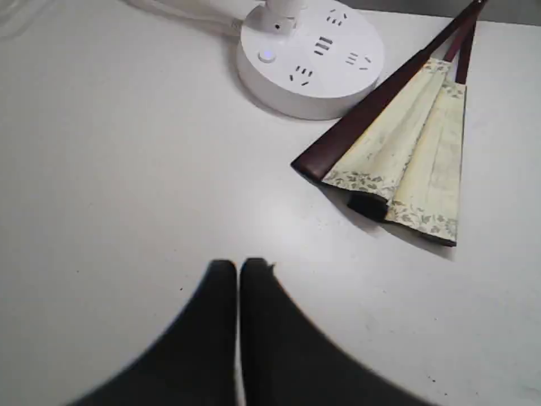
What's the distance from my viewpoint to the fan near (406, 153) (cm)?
45.4 centimetres
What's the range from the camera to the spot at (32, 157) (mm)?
414 millimetres
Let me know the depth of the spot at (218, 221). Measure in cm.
41.5 centimetres
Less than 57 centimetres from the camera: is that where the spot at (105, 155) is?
yep
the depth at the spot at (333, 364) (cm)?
7.5 centimetres
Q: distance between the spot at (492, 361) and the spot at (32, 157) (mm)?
394 millimetres
